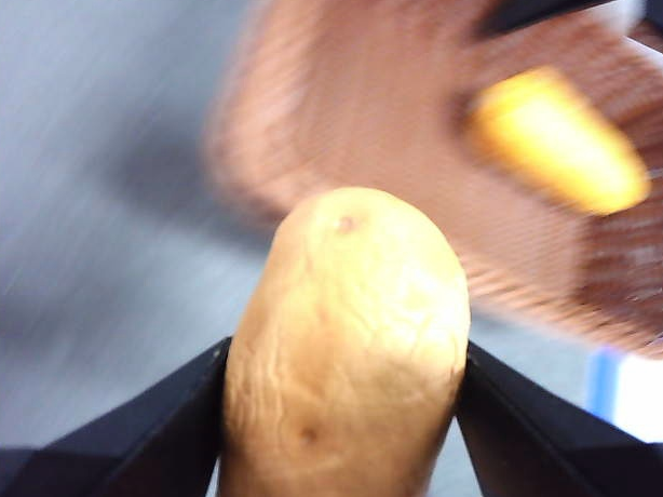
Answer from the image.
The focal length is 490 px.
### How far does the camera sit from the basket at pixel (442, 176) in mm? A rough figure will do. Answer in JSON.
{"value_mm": 315}

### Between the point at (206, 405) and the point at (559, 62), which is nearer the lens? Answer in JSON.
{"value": "point at (206, 405)"}

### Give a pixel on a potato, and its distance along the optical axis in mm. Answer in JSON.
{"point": [344, 354], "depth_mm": 91}

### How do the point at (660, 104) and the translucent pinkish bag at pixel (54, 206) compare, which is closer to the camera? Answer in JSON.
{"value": null}

